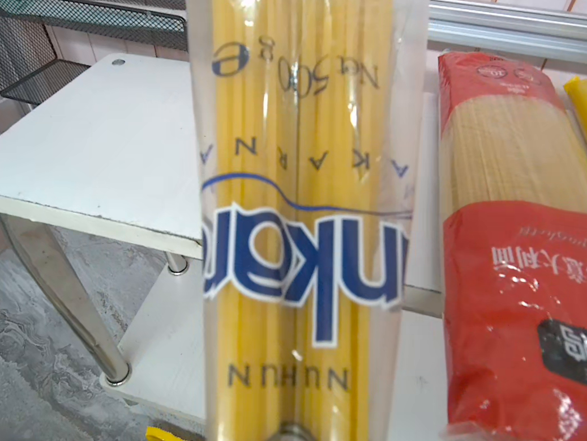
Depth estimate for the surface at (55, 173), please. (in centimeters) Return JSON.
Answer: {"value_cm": 24.3}
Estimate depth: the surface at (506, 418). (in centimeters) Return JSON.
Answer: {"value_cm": 12.3}
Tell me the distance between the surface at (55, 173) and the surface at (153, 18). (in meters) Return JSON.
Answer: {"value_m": 0.186}
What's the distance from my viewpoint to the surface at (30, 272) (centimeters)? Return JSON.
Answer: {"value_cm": 29.2}
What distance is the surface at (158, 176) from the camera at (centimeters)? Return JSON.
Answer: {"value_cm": 24.2}
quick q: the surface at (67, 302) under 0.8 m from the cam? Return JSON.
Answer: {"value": true}
